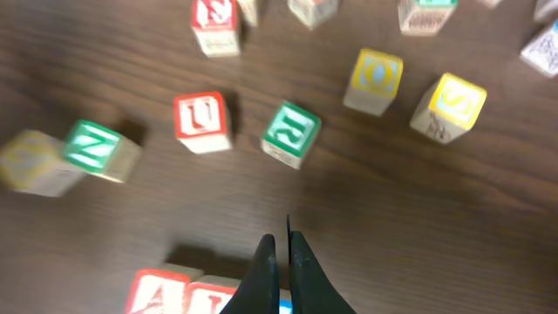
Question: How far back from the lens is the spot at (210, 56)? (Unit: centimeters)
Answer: 23.0 cm

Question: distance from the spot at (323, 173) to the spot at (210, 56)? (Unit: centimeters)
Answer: 13.1 cm

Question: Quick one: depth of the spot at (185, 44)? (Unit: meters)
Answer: 0.234 m

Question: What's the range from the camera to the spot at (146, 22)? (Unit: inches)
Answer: 9.5 in

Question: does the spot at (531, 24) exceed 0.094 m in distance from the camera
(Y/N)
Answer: Y

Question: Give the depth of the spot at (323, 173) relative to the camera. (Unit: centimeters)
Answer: 20.1 cm

